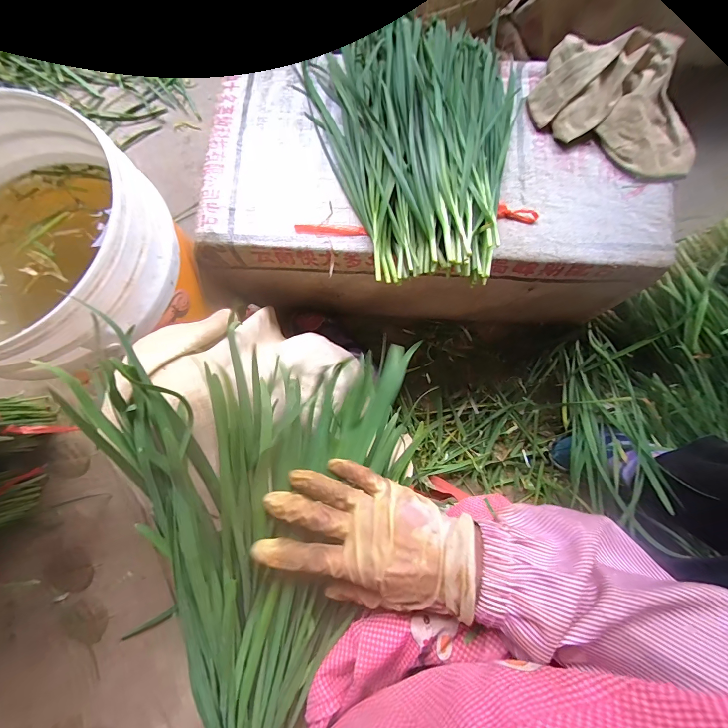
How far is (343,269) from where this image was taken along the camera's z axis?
47.3cm

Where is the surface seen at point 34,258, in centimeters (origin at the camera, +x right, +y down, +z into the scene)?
(-41.6, -13.3, 40.7)

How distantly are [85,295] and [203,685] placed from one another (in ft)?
1.134

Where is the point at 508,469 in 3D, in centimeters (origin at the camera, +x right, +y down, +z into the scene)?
(27.4, 20.0, 61.3)

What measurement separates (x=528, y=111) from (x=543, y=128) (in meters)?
0.033

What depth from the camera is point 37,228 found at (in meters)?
0.414

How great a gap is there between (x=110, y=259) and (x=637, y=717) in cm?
48.1

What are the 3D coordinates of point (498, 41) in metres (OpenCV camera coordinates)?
(0.341, -0.817, 0.818)

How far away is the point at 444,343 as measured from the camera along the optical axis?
650 mm

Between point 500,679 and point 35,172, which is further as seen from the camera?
point 35,172

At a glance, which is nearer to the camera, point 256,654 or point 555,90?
point 256,654

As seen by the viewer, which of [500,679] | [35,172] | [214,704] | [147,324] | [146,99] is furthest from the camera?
[146,99]

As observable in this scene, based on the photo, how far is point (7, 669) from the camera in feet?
1.868

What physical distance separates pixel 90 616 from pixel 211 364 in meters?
0.673

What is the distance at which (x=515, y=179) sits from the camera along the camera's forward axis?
452 millimetres

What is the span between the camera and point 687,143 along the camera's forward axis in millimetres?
455

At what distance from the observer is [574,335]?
64.0cm

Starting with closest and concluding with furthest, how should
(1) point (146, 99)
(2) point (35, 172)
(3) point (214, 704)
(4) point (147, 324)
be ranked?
(3) point (214, 704) → (4) point (147, 324) → (2) point (35, 172) → (1) point (146, 99)

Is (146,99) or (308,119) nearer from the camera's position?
(308,119)

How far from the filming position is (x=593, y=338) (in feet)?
2.028

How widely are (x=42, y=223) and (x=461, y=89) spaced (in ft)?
1.933

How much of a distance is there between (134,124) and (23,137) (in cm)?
52.1

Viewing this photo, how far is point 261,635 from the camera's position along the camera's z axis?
259mm
